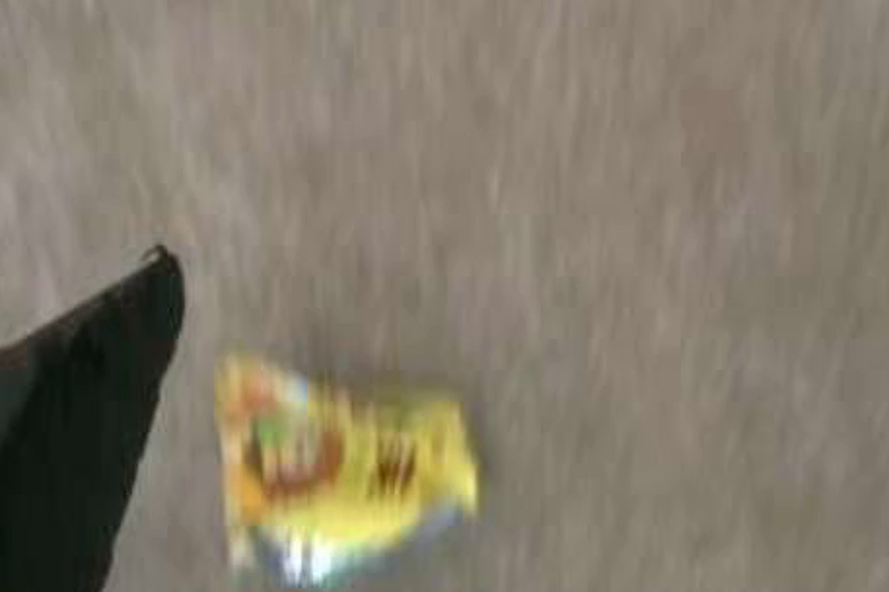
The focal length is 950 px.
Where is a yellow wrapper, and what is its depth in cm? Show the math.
Position in the image: (343, 466)
Opposite edges: (220, 469), (479, 469)
Size in the image = 479 − 220 = 259 px
Actual size ≈ 9.3 cm
Depth = focal length × actual size / size in the image = 950 × 9.3 / 259 = 34.1 cm
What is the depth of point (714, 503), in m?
0.328
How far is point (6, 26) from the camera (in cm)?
44.6
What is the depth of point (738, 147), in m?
0.345
